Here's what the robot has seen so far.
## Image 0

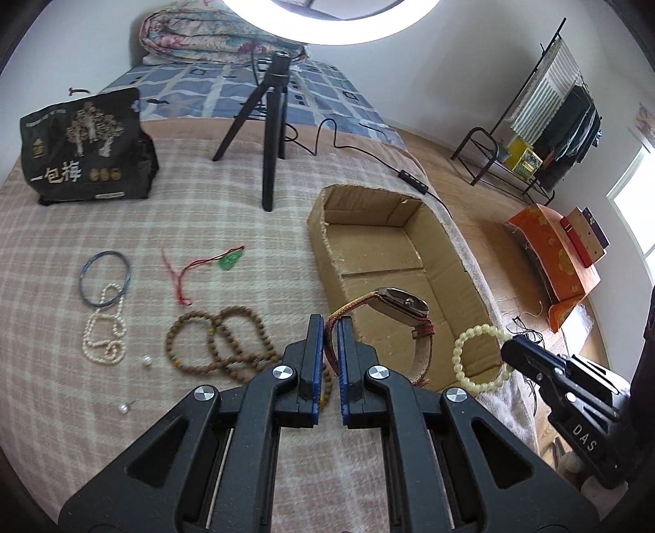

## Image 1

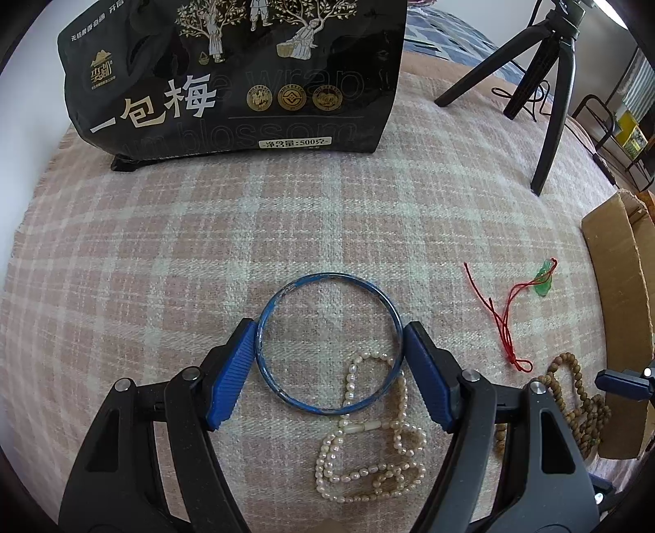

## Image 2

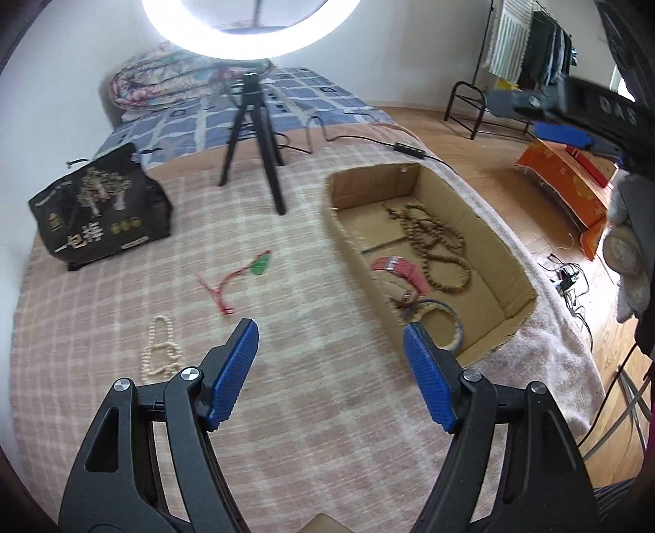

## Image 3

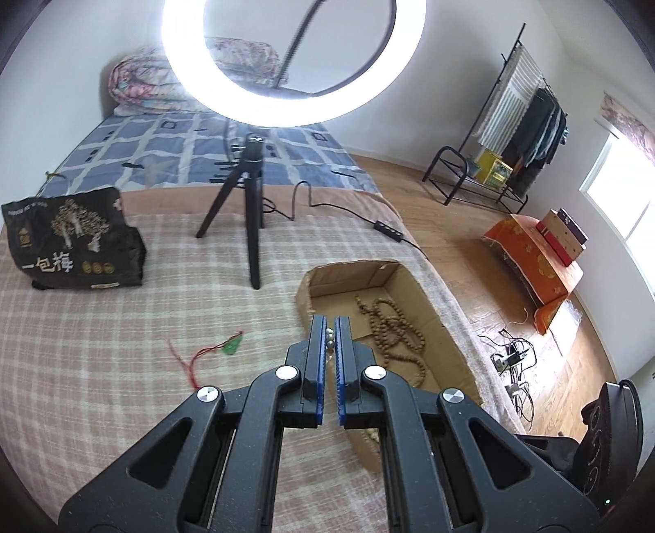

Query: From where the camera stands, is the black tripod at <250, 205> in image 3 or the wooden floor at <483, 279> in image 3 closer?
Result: The black tripod.
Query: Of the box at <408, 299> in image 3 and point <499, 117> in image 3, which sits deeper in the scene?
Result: Point <499, 117> in image 3.
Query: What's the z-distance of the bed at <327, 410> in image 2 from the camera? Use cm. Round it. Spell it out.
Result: Twenty centimetres.
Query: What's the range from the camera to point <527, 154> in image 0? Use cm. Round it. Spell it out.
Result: One hundred forty-five centimetres.
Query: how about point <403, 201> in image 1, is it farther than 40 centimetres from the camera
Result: No.
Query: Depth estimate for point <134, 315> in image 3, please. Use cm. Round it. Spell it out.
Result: Twenty-five centimetres.
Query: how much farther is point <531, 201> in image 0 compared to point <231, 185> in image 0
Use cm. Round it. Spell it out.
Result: One hundred ninety-one centimetres.
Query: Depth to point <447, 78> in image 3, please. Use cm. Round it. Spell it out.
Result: One hundred forty-three centimetres.
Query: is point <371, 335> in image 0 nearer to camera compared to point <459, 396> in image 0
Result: No.
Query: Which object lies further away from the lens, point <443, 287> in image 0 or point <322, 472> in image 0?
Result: Point <443, 287> in image 0.
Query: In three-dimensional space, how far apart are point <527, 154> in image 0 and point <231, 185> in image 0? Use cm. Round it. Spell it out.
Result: Two hundred twenty-two centimetres.
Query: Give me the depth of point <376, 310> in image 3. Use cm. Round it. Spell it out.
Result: Thirty-six centimetres.
